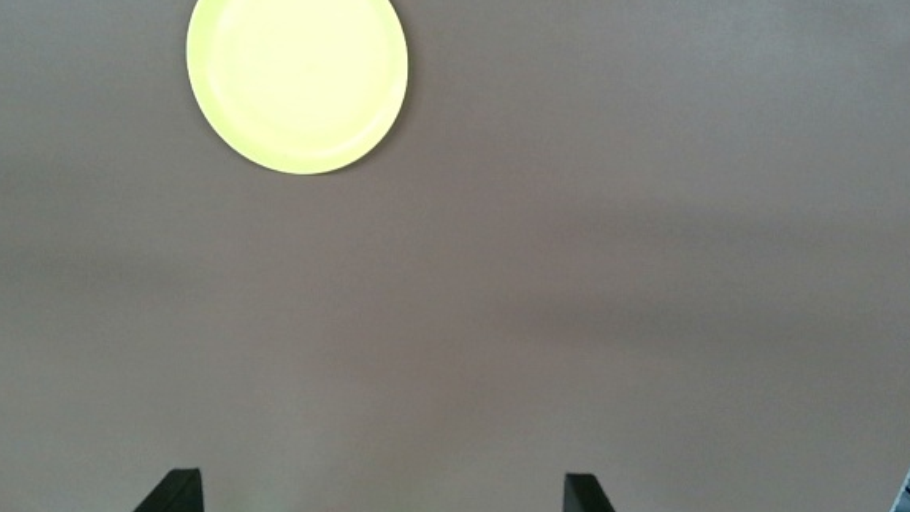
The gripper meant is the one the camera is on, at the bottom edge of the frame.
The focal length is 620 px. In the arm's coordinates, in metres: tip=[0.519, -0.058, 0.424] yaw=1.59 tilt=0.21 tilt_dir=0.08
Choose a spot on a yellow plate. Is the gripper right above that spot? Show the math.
Yellow plate: at (297, 56)
Going straight down, the gripper lands at: (406, 184)
Offset right in the image ≈ -0.091 m
Offset up in the image ≈ 0.115 m
Image right, in the arm's axes = (cos(yaw), sin(yaw)) = (cos(1.59), sin(1.59)) = (-0.019, 1.000)
Image up, in the arm's axes = (-sin(yaw), cos(yaw)) = (-1.000, -0.019)
Move = offset right · image right + offset up · image up = -0.091 · (-0.019, 1.000) + 0.115 · (-1.000, -0.019) = (-0.113, -0.093) m
New position = tip + move = (0.519, -0.058) + (-0.113, -0.093) = (0.406, -0.151) m
Distance to move = √((-0.113)² + (-0.093)²) = 0.146 m
Lined up (within 0.02 m)? 0.146 ≥ 0.02, so no
